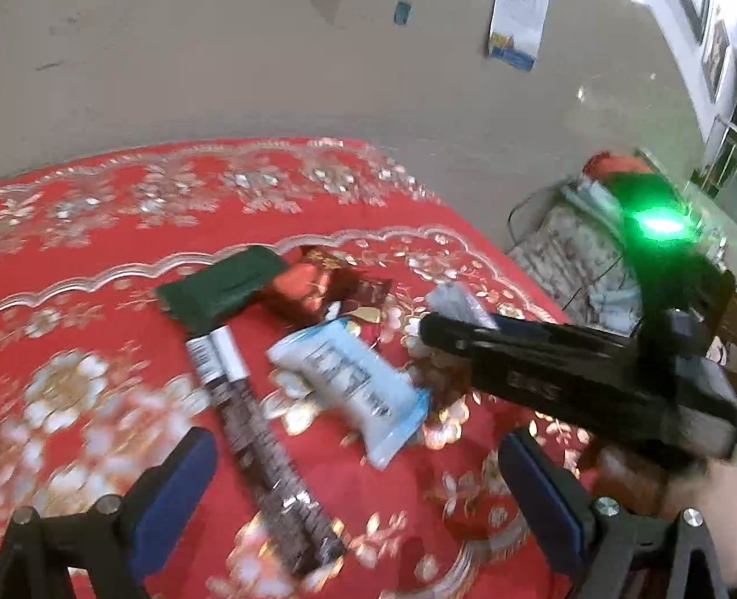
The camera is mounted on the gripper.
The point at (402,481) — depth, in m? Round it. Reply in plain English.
In this image, the depth of the point at (402,481) is roughly 0.16 meters.
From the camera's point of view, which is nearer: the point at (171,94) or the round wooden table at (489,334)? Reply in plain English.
I don't see the round wooden table anywhere in the frame.
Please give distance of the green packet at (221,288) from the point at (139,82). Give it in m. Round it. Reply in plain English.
The 3D distance between the green packet at (221,288) and the point at (139,82) comes to 0.41 meters.
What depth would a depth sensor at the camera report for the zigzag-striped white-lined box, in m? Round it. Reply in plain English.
I can't spot any zigzag-striped white-lined box.
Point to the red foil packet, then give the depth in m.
(305,285), 0.22 meters
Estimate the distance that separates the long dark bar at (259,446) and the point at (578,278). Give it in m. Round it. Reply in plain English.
The 3D distance between the long dark bar at (259,446) and the point at (578,278) comes to 1.12 meters.
